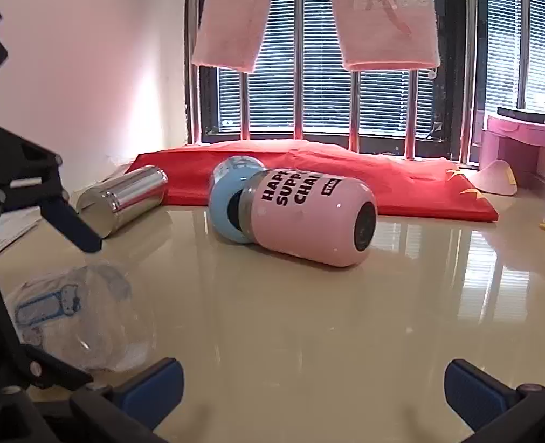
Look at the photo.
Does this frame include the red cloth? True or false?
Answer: true
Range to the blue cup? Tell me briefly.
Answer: Looks like 0.394 m.
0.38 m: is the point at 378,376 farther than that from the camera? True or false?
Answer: false
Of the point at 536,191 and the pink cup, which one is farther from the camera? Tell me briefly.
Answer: The point at 536,191, I'd say.
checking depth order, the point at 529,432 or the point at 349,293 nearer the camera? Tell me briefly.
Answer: Closer: the point at 529,432
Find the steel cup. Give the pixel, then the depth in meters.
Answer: 125,198, 0.479 m
